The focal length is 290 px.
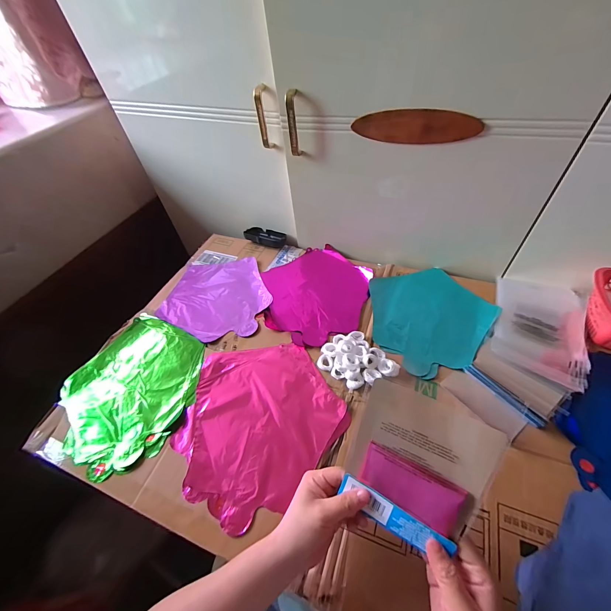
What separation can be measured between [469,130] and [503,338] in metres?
0.343

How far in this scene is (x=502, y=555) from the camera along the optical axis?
34.3 cm

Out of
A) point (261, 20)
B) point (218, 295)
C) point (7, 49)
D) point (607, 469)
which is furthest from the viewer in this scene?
point (7, 49)

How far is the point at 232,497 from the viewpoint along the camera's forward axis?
396 millimetres

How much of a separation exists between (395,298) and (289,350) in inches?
9.59

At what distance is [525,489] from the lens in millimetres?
375

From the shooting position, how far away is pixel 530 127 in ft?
1.717

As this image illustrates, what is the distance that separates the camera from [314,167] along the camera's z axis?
608 mm

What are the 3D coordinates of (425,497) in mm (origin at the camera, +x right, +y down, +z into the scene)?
(150, 238, 362)

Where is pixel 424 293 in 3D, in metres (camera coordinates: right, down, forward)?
(0.244, -0.024, 0.599)

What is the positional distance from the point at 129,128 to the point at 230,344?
2.221 feet

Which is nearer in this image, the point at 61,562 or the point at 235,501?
the point at 235,501

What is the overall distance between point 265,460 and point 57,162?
3.020 ft

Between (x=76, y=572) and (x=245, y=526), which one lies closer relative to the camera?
(x=245, y=526)

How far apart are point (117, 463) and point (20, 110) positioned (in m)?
1.210

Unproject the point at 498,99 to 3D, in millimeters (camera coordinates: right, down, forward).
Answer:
(372, -398, 562)

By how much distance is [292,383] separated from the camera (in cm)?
49.3

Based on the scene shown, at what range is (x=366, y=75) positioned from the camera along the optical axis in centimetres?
58.9

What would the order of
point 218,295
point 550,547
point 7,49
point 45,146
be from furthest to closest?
point 7,49
point 45,146
point 218,295
point 550,547

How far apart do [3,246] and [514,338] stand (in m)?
1.143

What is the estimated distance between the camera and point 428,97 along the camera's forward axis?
598 millimetres

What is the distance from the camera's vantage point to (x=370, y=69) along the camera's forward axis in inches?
23.09

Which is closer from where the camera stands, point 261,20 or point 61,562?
point 261,20
